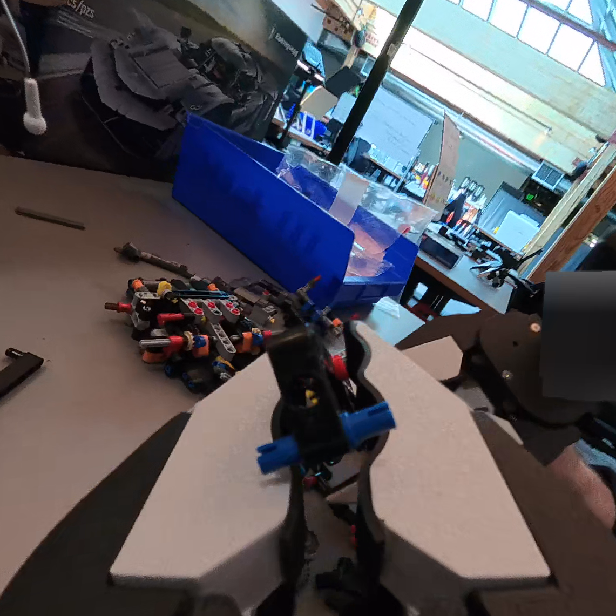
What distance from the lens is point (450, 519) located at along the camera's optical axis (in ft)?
0.21

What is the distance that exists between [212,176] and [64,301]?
308 millimetres

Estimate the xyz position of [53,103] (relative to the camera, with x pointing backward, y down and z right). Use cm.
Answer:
(-48.6, -19.8, -25.1)

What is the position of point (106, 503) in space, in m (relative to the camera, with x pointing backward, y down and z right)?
(-0.072, 0.034, -0.034)

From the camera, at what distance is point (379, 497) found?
0.07 meters

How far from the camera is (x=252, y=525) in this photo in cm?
6.6

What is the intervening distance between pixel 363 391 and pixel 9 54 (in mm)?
517

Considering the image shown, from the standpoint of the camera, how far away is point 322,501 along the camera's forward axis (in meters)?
0.25

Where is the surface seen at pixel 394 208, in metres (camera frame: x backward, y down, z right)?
(-0.661, -0.141, 0.130)

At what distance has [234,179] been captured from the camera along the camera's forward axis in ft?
1.81

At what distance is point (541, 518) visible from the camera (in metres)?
0.07

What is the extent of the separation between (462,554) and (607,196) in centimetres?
426.3

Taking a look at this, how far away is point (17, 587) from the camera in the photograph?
0.06 metres

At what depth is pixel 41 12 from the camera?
17.46 inches

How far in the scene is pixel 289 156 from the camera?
2.394ft
